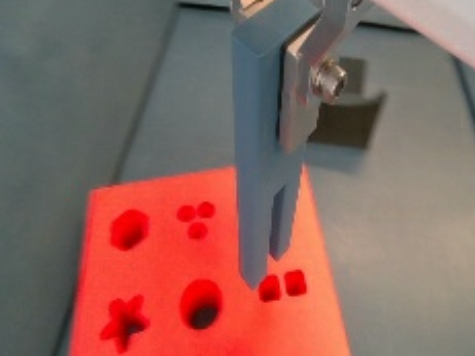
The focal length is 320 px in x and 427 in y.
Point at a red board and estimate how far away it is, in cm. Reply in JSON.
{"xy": [167, 332], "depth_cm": 27.4}
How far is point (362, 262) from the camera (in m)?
0.366
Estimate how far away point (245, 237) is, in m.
0.193
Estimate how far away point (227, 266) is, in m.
0.305
